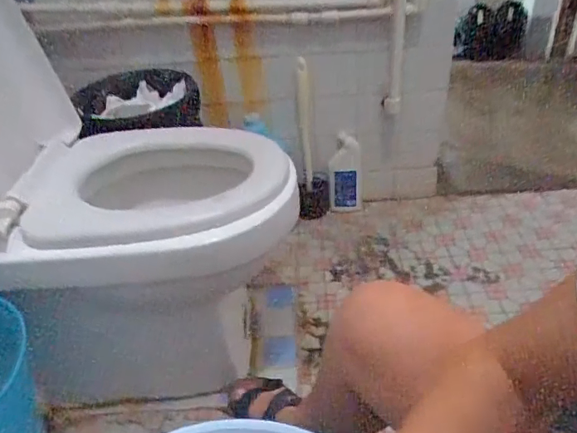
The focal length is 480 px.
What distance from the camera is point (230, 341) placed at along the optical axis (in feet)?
3.238

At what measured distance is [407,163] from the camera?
1.378m

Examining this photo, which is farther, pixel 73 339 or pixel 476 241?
pixel 476 241

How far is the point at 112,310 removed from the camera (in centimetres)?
89.8

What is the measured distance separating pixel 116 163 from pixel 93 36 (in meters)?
0.454

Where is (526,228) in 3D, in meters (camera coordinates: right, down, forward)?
(0.648, 0.031, 1.282)

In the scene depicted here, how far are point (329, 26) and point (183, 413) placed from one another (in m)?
0.962

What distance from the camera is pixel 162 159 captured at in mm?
920

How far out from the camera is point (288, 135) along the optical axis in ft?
4.334

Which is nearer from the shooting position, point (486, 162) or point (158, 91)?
point (158, 91)

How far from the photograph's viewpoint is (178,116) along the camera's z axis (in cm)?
105.0

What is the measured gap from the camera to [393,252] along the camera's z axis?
1.199 metres

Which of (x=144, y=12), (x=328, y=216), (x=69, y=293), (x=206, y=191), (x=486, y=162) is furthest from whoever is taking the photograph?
(x=486, y=162)

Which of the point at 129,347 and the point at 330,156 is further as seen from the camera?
the point at 330,156

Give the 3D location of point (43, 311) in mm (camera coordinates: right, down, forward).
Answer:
(-444, 171, 876)

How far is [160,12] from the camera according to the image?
3.692 feet

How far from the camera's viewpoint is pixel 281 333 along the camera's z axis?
3.295 feet

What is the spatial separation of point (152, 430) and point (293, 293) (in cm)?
39.5

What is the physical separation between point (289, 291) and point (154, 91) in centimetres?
57.0

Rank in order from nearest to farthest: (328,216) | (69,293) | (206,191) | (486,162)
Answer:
(69,293), (206,191), (328,216), (486,162)

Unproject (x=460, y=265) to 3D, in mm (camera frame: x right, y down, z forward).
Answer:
(427, 121, 1175)

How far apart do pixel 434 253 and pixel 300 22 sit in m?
0.659

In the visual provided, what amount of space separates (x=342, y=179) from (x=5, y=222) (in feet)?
2.815
